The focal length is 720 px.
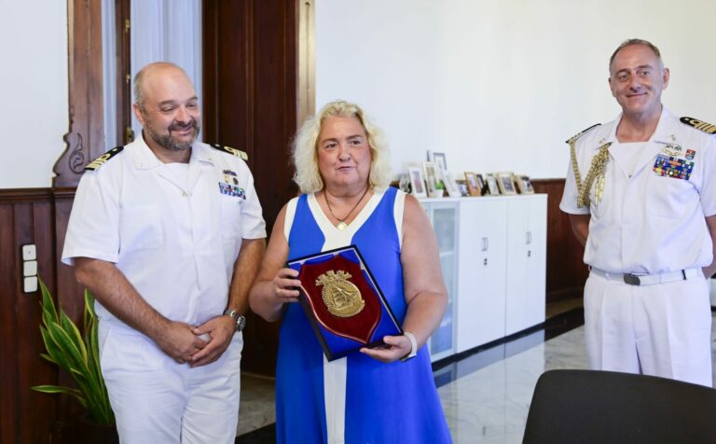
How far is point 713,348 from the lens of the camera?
5.78 m

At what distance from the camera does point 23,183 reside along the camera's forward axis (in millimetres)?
3178

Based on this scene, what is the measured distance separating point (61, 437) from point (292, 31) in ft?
8.54

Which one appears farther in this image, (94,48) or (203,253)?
(94,48)

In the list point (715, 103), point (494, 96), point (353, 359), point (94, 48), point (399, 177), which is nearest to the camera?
point (353, 359)

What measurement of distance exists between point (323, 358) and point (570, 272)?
6.55m

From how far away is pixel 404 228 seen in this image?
2066 millimetres

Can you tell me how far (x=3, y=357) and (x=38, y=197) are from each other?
2.34ft

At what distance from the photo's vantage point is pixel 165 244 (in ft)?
7.36

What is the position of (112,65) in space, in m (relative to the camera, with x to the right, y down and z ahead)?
(-1.38, -0.88, 4.04)

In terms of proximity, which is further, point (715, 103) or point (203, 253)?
point (715, 103)

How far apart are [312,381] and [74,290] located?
180cm

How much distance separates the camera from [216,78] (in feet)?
15.4

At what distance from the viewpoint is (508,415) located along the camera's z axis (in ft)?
13.5

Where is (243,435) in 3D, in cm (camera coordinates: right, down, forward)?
(-60, 112, 378)

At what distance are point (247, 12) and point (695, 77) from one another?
6926mm

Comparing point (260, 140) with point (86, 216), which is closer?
point (86, 216)

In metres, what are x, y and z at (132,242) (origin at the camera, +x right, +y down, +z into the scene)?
(-0.69, 0.06, 2.21)

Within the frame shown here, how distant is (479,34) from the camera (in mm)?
6547

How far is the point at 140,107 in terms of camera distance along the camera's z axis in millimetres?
2254

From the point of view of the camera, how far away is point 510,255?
235 inches

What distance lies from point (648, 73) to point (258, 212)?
146 centimetres

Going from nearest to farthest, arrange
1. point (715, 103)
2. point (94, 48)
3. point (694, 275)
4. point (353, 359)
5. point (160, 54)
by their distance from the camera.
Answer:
point (353, 359)
point (694, 275)
point (94, 48)
point (160, 54)
point (715, 103)
